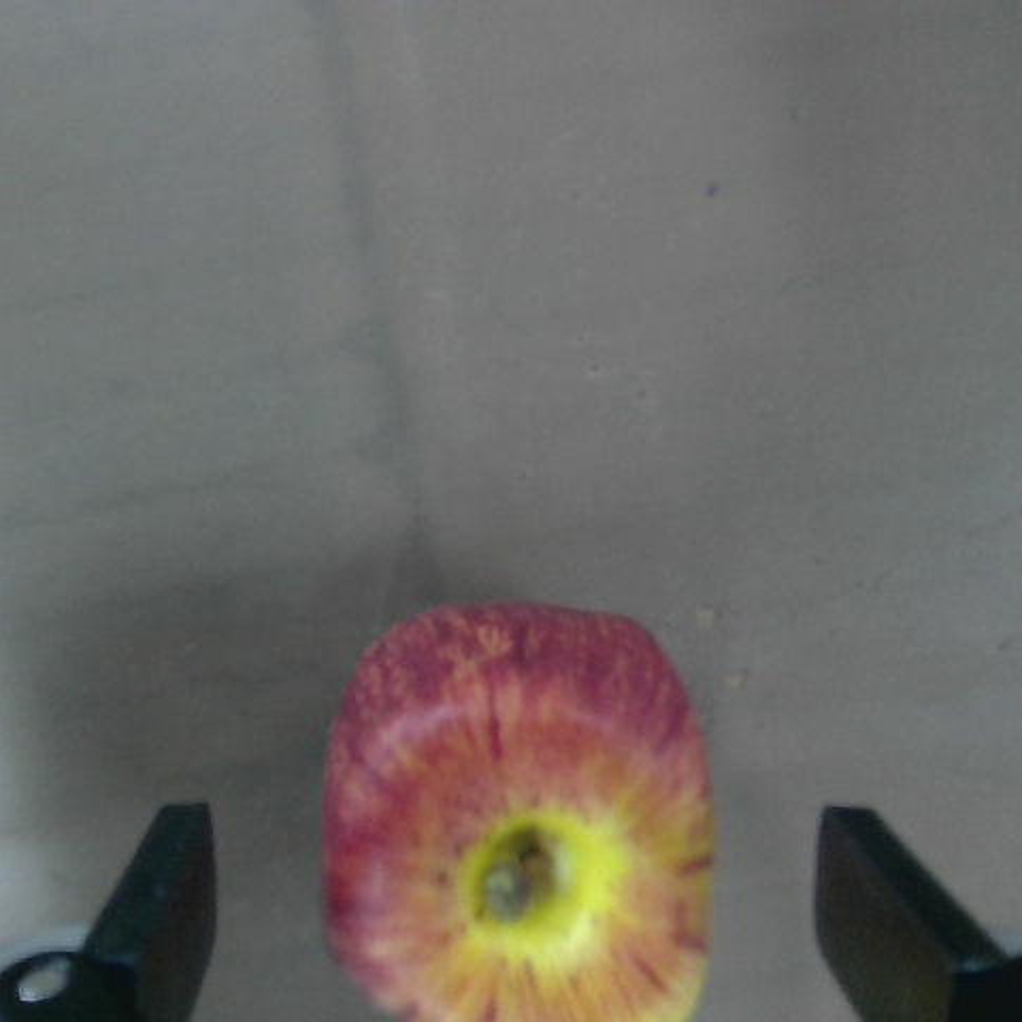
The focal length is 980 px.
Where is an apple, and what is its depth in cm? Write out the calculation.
Pixel: (518, 825)
Edge pixels: (324, 813), (710, 813)
Size in the image = 710 - 324 = 386 px
Actual size ≈ 5.3 cm
Distance from the camera = focal length × actual size / size in the image = 980 × 5.3 / 386 = 13.5 cm
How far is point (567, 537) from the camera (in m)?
0.186
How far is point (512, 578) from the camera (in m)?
0.187
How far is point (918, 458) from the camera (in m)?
0.182
